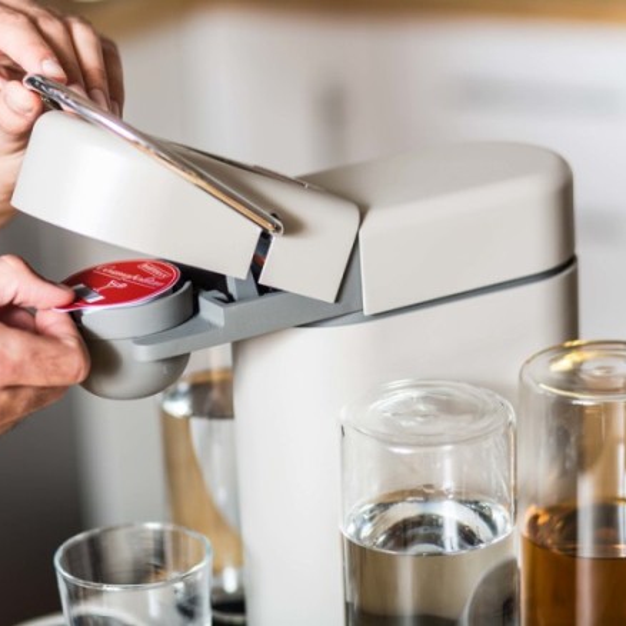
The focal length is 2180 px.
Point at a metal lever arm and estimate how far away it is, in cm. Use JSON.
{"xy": [152, 149], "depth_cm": 92.3}
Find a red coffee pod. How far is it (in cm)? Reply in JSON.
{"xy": [120, 285], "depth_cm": 99.5}
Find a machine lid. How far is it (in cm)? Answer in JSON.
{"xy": [183, 206], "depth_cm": 94.4}
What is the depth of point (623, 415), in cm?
96.9
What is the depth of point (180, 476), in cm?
111.6
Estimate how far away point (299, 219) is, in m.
0.99
